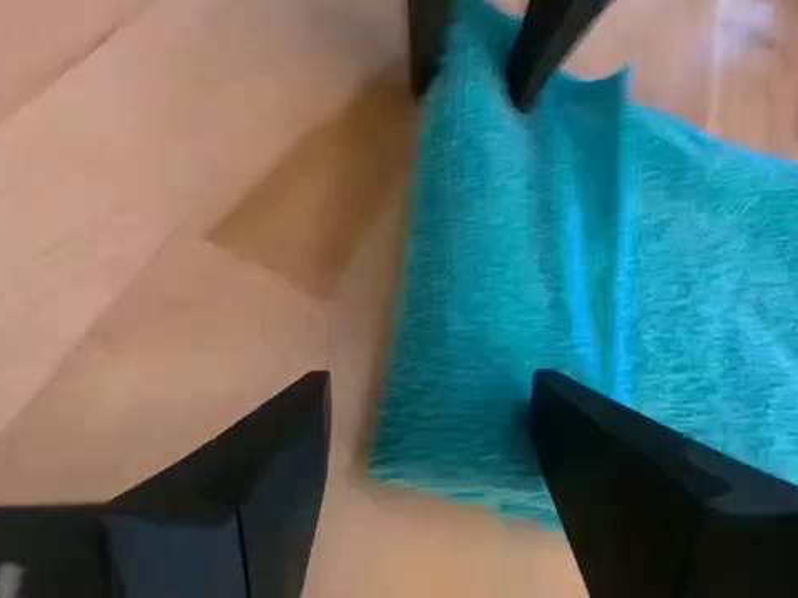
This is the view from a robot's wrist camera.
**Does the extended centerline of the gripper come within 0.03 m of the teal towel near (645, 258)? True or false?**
False.

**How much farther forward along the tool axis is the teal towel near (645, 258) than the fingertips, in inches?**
2 in or so.

